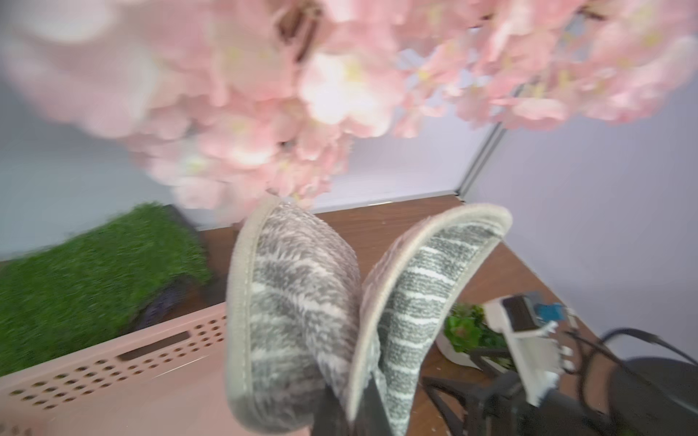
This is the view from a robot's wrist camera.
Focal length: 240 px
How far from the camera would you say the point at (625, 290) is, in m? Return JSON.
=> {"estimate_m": 0.520}
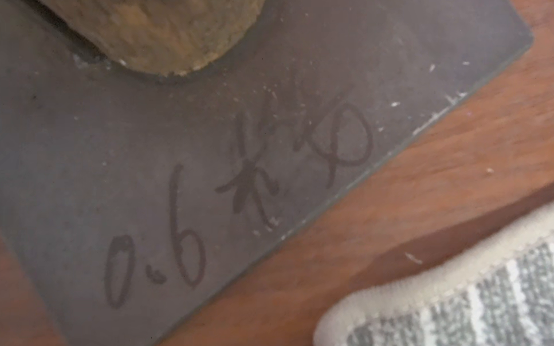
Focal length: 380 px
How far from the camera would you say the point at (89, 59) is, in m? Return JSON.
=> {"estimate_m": 0.113}
